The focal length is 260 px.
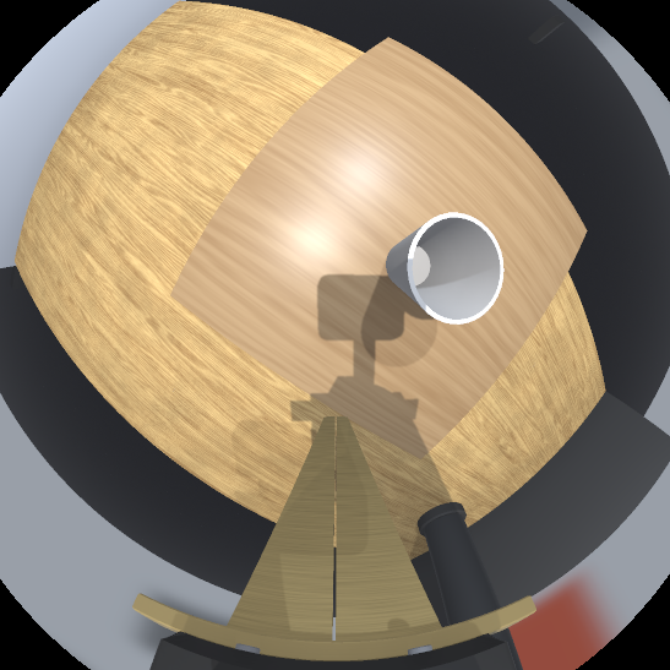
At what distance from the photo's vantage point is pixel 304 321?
0.251 metres

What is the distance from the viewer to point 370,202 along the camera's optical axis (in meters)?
0.220

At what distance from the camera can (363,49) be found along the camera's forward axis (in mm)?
743

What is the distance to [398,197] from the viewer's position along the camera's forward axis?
218mm

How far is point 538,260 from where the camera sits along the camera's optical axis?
23.4 centimetres

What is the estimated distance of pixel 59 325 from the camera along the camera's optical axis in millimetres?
244

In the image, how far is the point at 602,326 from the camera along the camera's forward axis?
119.5 cm

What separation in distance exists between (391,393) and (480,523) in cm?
43.6

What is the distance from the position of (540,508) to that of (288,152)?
68.4 cm

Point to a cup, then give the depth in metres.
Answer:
[448, 267], 0.200 metres

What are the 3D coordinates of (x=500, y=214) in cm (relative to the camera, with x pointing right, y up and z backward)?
(18.3, 13.3, -22.1)

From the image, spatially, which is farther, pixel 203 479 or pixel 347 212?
pixel 203 479

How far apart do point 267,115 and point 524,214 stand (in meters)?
0.306

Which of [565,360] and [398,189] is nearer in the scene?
[398,189]

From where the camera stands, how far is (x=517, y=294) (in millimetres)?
246

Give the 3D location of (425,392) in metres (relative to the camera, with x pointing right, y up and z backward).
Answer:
(0.104, -0.066, -0.276)

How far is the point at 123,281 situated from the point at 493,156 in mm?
460
